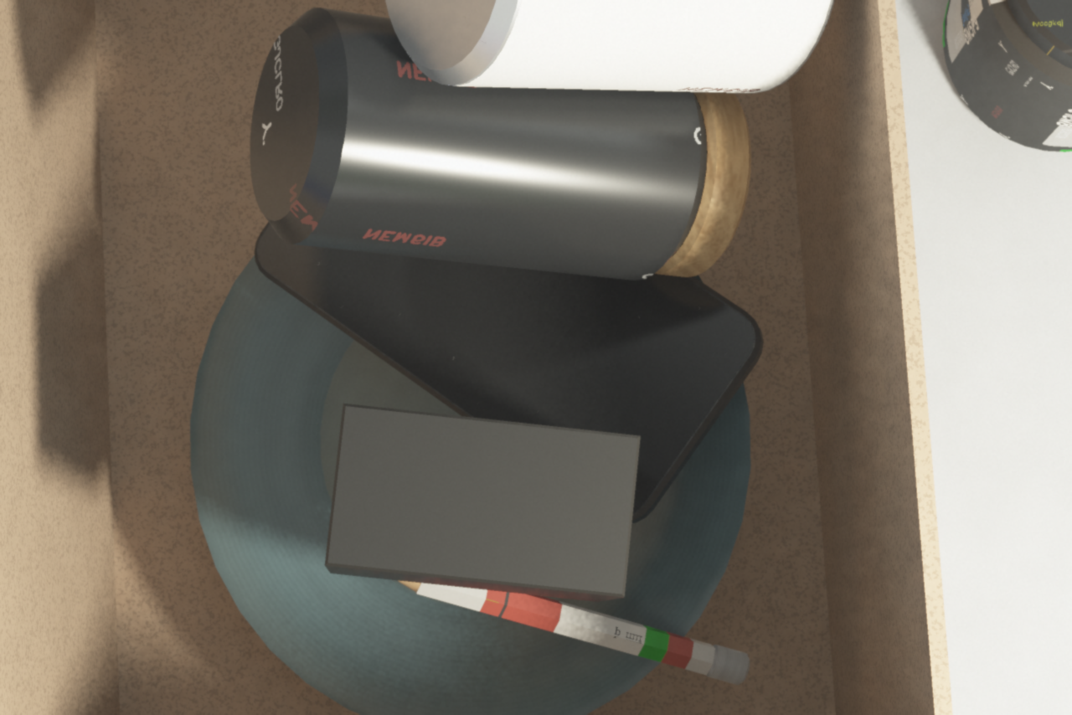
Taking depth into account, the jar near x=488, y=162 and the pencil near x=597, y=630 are 16 cm apart.
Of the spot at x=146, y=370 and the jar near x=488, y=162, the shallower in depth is the jar near x=488, y=162.
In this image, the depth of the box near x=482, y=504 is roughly 66 cm.
